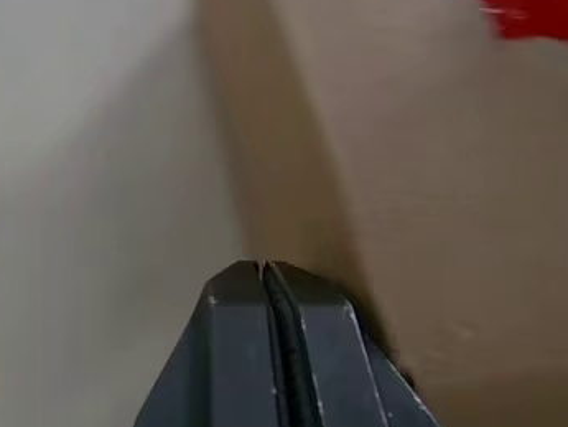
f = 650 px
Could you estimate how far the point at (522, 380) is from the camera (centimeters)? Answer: 7.5 cm or so.
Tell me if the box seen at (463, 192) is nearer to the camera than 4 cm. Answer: no
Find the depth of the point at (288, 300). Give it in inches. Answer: I'd say 2.9 in.
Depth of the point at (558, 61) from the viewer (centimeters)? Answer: Somewhere near 10.6 cm.
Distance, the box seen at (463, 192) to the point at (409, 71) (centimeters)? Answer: Close to 2.3 cm.
